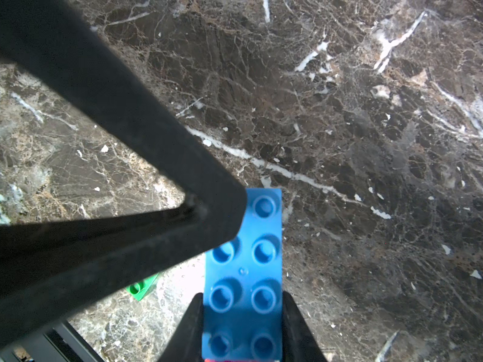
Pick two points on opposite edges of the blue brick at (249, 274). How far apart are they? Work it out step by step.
Physical size ~ 3.0 cm
Edges: (205, 274), (281, 274)
Size in the image = 281 - 205 = 76 px
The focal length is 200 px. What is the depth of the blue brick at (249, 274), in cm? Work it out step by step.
Distance = focal length * physical size / size in the image = 200 * 3.0 / 76 = 7.9 cm
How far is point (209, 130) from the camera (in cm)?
19.2
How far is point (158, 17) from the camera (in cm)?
20.7
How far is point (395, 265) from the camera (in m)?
0.171
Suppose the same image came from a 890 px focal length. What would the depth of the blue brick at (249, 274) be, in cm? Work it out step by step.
Distance = focal length * physical size / size in the image = 890 * 3.0 / 76 = 35.1 cm
